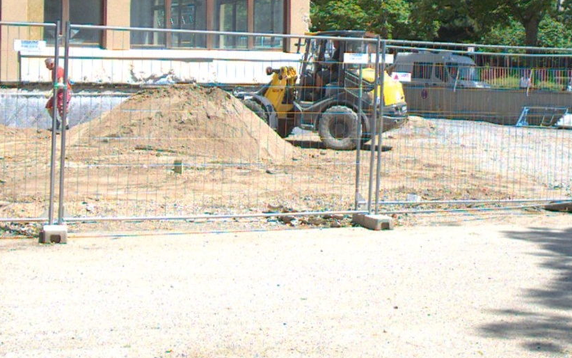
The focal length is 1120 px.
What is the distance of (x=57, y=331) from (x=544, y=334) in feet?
10.0

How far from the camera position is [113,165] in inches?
732

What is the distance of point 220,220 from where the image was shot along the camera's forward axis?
12.6 m

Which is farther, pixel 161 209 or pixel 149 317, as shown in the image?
pixel 161 209

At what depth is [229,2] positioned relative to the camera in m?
33.1

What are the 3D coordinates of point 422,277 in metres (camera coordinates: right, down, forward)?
(1.13, 0.77, 9.39)

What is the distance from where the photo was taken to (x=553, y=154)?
24.2 meters

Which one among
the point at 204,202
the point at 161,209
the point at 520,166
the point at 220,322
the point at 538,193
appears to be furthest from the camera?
the point at 520,166

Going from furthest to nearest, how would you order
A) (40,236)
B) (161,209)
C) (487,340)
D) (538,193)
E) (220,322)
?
(538,193), (161,209), (40,236), (220,322), (487,340)

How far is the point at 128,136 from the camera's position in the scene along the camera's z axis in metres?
21.9

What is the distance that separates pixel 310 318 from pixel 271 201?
23.1 feet

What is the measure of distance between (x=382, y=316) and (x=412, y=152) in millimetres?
16571

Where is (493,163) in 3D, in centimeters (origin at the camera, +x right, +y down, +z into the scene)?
(407, -29, 2204)

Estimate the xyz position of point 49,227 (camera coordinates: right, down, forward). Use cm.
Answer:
(-229, 44, 1101)

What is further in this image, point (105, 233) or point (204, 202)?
point (204, 202)

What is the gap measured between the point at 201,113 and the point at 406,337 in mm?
15235

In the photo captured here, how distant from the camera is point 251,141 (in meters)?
21.7

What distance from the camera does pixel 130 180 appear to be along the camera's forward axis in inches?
664

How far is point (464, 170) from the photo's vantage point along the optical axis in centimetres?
2066

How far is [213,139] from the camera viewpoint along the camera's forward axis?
21588 millimetres

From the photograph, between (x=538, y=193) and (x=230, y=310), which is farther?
(x=538, y=193)

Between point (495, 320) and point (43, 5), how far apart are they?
24.7 m

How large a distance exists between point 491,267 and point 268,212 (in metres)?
4.02
